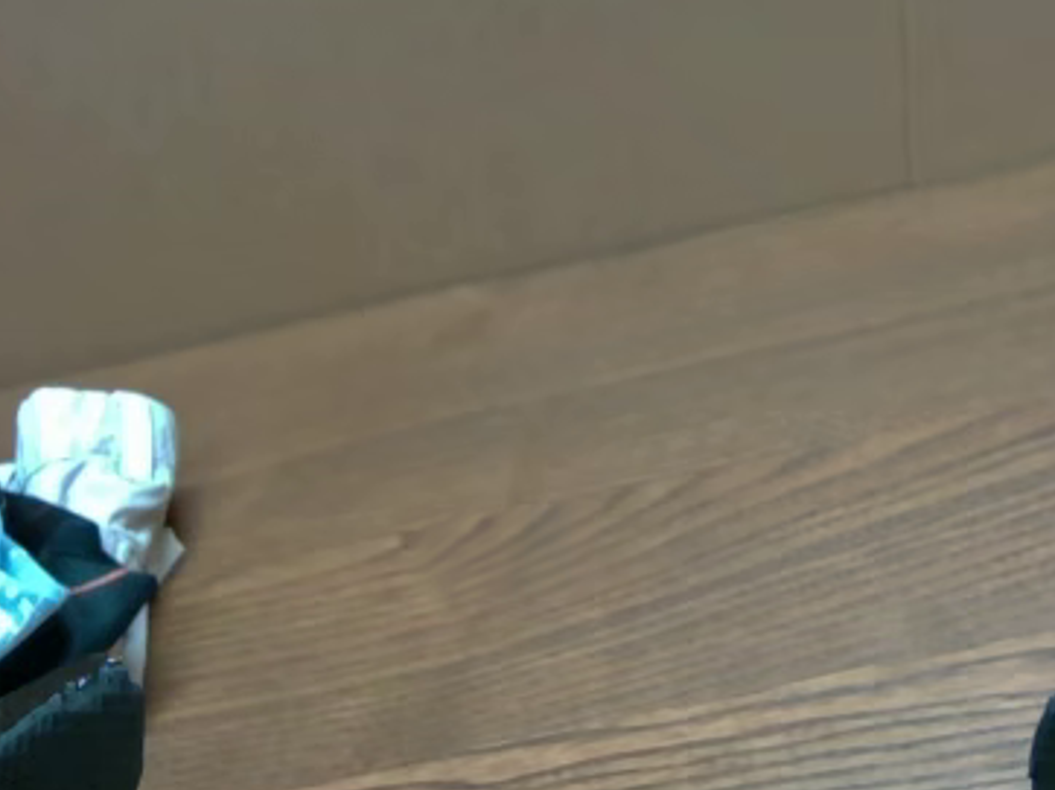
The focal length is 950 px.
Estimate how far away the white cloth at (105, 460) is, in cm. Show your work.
Real size: about 7.5 cm
Edge pixels: (22, 405), (168, 501)
Size in the image = sqrt((168 - 22)^2 + (501 - 405)^2) = 175 px
Depth = focal length * real size / size in the image = 950 * 7.5 / 175 = 40.7 cm
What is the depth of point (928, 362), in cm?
43.6
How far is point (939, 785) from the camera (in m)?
0.258
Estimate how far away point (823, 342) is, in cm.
47.0
